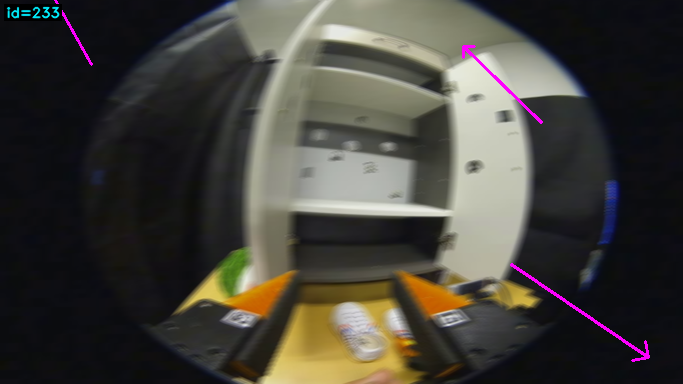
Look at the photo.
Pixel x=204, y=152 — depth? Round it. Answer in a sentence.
The depth is 23 inches.
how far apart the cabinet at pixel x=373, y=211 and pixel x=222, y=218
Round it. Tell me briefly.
approx 28 inches
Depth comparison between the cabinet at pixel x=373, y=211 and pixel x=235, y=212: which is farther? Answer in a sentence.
Pixel x=235, y=212 is the farther one.
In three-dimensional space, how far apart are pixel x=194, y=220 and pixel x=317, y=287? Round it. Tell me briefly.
~22 inches
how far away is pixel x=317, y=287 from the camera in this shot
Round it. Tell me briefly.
19 inches or so.
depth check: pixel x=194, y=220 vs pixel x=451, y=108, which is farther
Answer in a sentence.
The more distant is pixel x=194, y=220.
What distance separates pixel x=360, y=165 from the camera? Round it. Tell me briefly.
Estimated at 26 inches.
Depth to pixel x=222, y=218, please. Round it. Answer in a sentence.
The depth is 28 inches.
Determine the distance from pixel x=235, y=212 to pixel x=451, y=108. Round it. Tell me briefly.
Best guess: 42 inches.
